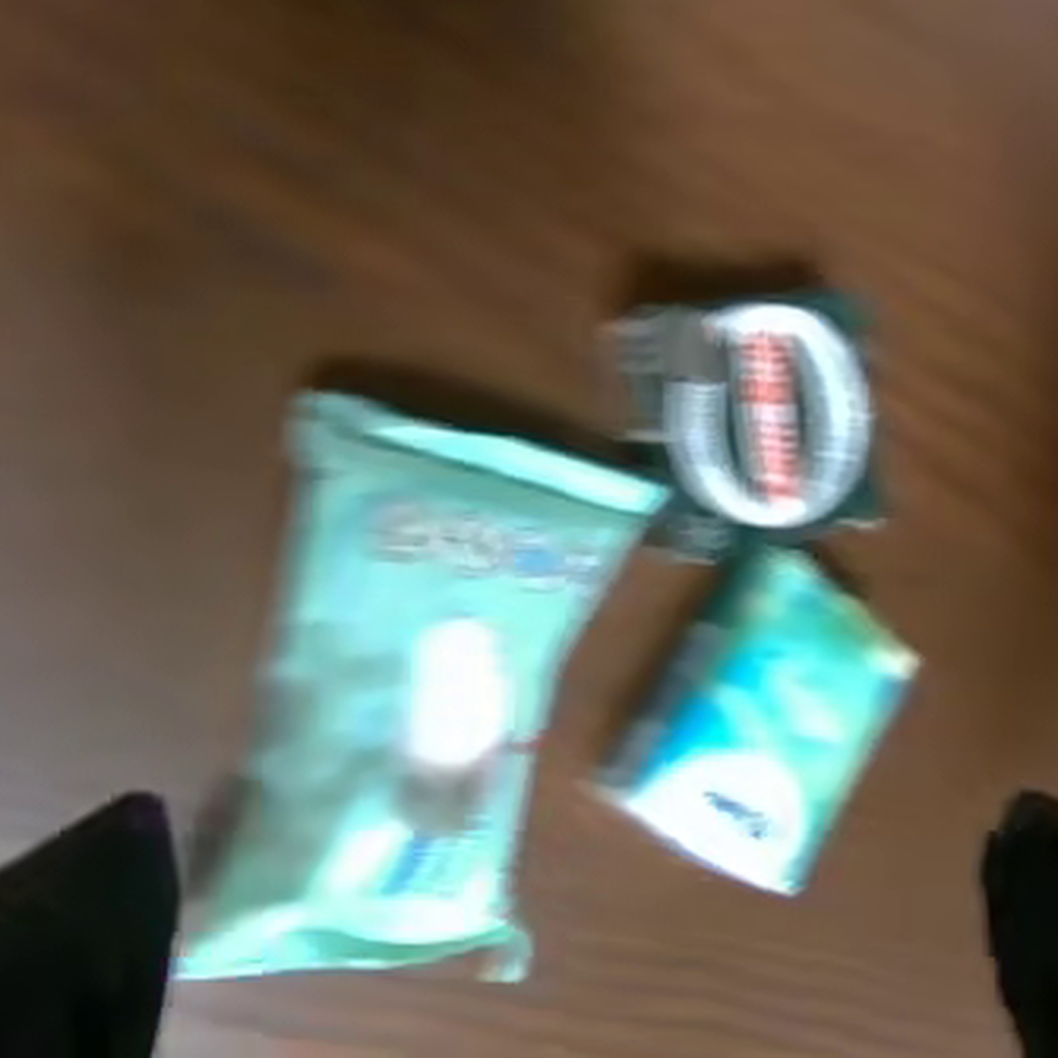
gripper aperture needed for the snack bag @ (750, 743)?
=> 55 millimeters
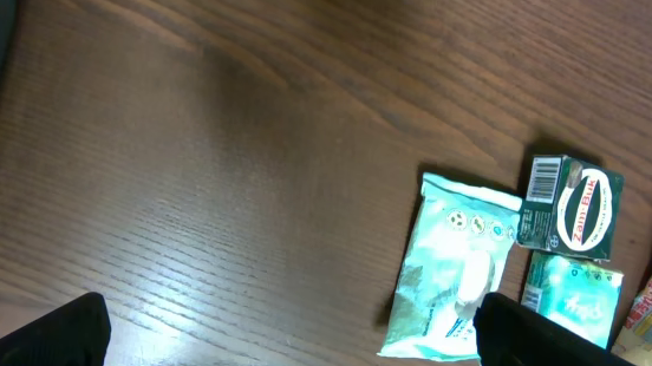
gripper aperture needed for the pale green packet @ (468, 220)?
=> 60 millimeters
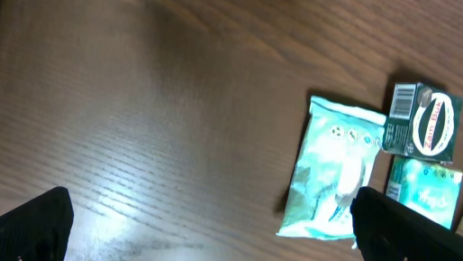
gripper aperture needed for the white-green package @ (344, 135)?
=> 61 millimeters
